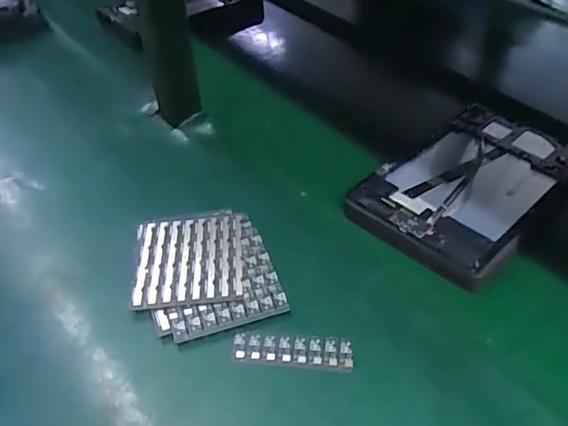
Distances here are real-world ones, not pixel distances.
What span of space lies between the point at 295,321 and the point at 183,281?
0.339 ft

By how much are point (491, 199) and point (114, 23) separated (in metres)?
0.687

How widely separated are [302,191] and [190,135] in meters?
0.165

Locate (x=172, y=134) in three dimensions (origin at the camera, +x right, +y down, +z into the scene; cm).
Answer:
(-13.7, -9.6, 65.6)

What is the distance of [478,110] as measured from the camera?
0.627m

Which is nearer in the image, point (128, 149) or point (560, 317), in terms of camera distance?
point (560, 317)

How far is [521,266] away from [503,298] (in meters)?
0.044

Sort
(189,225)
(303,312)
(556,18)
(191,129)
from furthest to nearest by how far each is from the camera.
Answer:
(556,18)
(191,129)
(189,225)
(303,312)

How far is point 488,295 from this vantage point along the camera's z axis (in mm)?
439

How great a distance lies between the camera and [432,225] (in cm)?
48.7

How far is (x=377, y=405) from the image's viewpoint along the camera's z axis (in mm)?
379

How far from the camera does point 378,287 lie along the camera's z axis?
45.7 centimetres

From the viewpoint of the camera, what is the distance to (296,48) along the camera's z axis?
37.53 inches

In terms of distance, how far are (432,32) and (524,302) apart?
707mm

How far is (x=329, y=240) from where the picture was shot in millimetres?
513

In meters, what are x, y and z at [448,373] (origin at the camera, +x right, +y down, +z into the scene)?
(0.125, 0.122, 0.391)

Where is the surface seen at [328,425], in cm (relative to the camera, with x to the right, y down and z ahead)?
(3.1, 15.0, 36.8)

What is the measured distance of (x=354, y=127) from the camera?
102.6 cm

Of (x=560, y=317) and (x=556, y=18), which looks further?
(x=556, y=18)

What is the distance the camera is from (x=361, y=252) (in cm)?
48.9

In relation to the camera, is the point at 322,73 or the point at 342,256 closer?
the point at 342,256

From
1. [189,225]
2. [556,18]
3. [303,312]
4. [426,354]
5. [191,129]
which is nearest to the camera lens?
[426,354]

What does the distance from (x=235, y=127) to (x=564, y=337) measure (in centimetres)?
42.1
